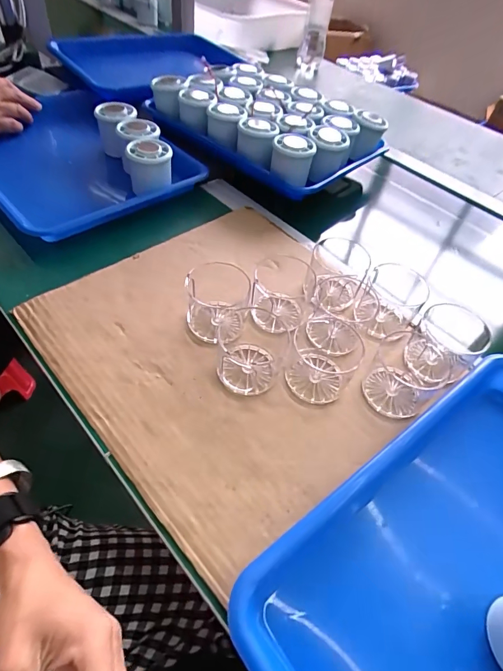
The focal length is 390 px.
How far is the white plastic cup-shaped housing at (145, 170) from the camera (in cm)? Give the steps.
Endpoints: (144, 138), (144, 195)
True size ≈ 7.5 cm
Size in the image = 195 - 138 = 57 px
Depth = focal length × true size / size in the image = 390 × 7.5 / 57 = 51.3 cm
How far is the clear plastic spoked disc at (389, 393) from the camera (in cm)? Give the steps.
Endpoints: (362, 393), (417, 393)
True size ≈ 5.1 cm
Size in the image = 417 - 362 = 55 px
Depth = focal length × true size / size in the image = 390 × 5.1 / 55 = 36.2 cm
